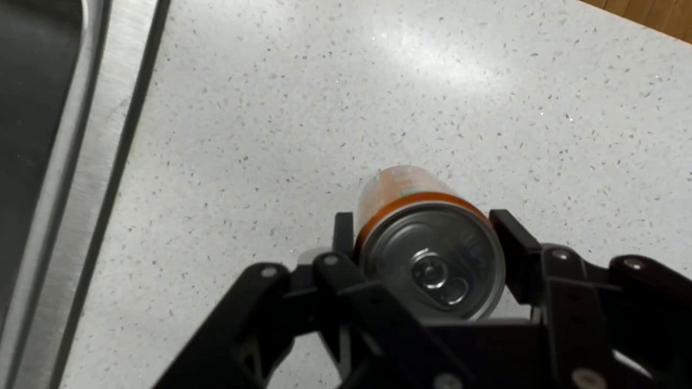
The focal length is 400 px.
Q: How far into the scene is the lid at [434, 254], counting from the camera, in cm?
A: Maybe 14.8 cm.
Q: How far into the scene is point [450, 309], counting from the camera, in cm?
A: Maybe 15.1 cm.
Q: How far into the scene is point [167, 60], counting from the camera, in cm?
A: Maybe 25.8 cm.
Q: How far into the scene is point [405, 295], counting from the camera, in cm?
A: Maybe 15.1 cm.
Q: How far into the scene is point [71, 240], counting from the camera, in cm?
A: Maybe 26.4 cm.
